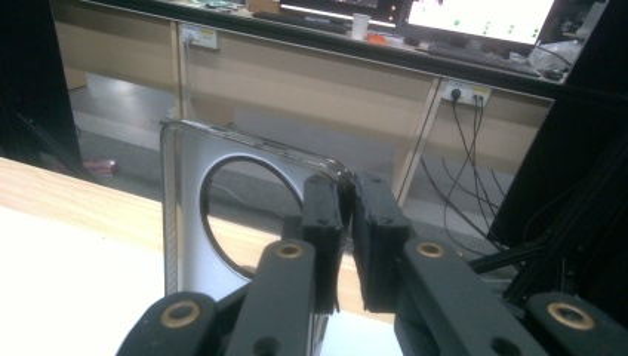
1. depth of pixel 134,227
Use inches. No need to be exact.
~15 inches
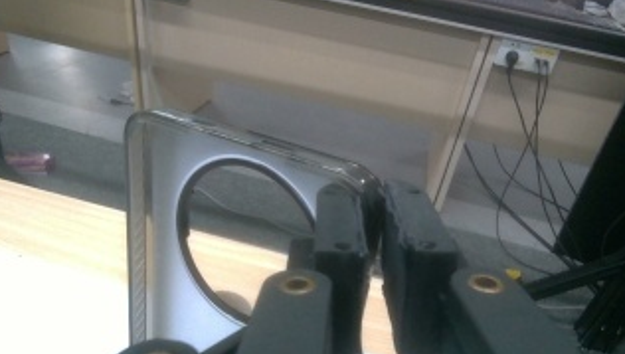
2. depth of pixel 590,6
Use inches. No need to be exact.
~56 inches
